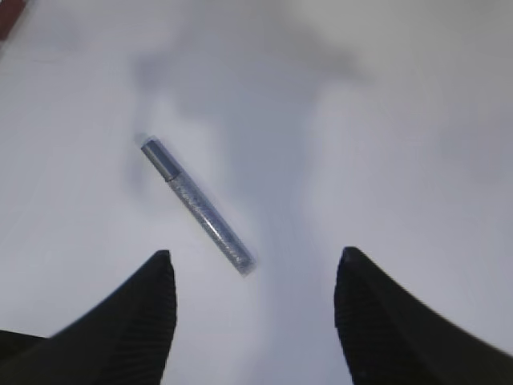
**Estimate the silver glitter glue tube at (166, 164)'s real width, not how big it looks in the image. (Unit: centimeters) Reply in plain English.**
The true width of the silver glitter glue tube at (166, 164) is 1.6 centimeters.

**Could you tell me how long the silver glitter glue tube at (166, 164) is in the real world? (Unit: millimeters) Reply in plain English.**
At full length, the silver glitter glue tube at (166, 164) measures close to 133 millimeters.

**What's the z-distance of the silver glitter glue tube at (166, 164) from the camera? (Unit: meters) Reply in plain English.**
Seen from the camera, the silver glitter glue tube at (166, 164) lies at a depth of 0.296 meters.

